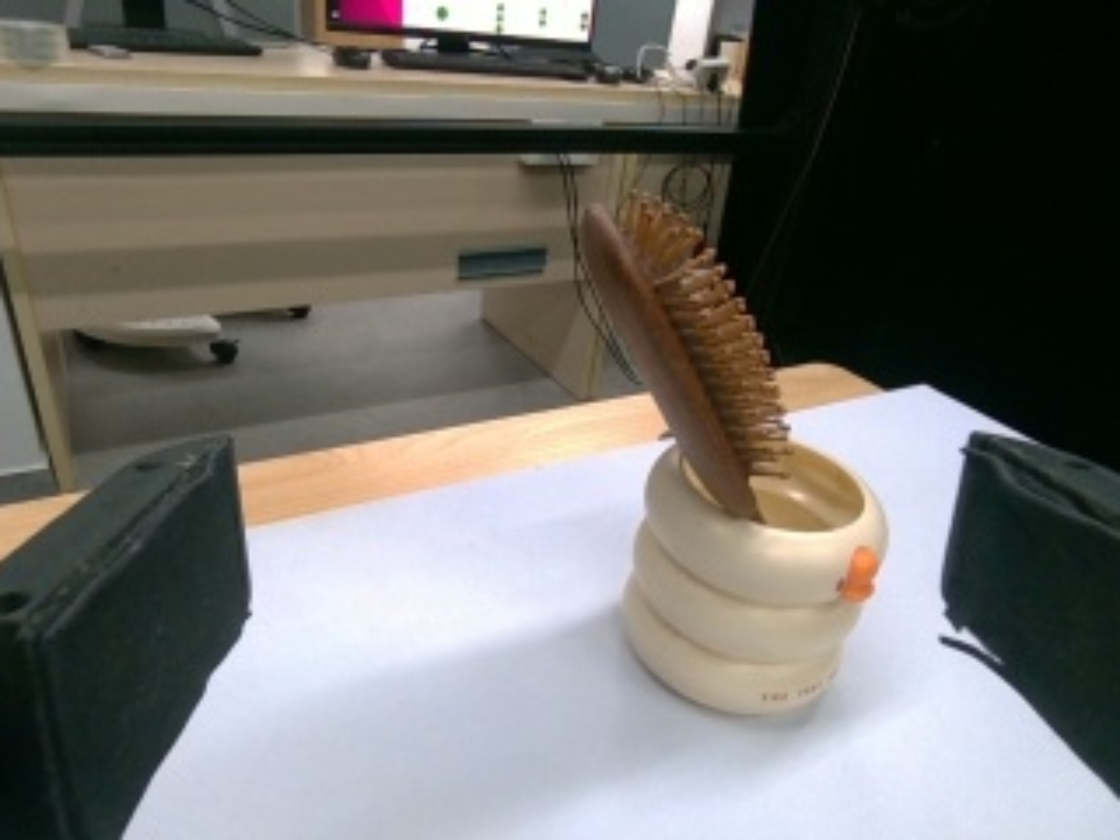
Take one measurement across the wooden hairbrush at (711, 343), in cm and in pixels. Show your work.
Real size: about 4.3 cm
Edge pixels: (646, 379), (754, 321)
Size in pixels = sqrt((754 - 646)^2 + (379 - 321)^2) = 123 px
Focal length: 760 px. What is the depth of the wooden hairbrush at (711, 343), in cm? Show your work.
Depth = focal length * real size / size in pixels = 760 * 4.3 / 123 = 26.6 cm
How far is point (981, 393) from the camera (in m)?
1.389
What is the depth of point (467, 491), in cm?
47.3
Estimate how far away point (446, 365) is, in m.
2.014
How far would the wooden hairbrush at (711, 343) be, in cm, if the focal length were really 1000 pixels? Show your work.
Depth = focal length * real size / size in pixels = 1000 * 4.3 / 123 = 35.0 cm
